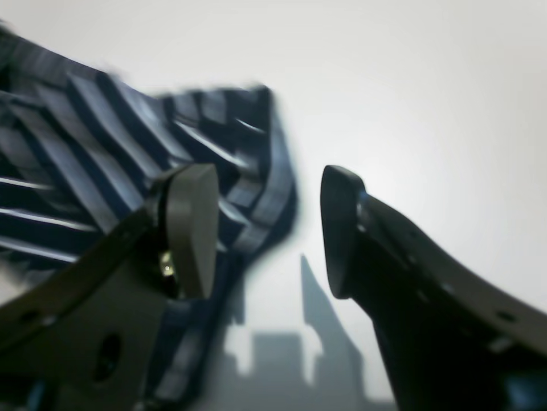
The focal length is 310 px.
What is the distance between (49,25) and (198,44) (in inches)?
5.72

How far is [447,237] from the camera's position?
0.20m

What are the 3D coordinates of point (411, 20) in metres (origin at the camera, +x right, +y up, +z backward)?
(0.104, 0.138, -0.230)

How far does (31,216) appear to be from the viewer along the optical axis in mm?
246

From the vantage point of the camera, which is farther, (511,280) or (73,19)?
(73,19)

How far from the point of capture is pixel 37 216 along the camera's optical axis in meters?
0.24

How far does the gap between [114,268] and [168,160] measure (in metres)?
0.17

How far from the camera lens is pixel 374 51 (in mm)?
230

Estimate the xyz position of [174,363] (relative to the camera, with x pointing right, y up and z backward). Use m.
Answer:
(-0.071, -0.114, -0.227)

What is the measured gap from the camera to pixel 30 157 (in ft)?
0.80

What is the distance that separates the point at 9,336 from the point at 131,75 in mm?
256

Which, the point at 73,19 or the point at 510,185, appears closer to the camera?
the point at 510,185

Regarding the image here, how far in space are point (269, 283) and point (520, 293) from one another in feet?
0.54

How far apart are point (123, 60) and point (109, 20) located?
0.138 ft

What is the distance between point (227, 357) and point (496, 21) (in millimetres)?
311

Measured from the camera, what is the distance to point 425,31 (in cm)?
22.7

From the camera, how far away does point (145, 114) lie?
0.23 meters

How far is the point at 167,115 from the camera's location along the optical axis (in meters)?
0.23

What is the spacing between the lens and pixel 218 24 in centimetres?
25.4

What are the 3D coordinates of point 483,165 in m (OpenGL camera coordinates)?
(0.145, 0.028, -0.209)
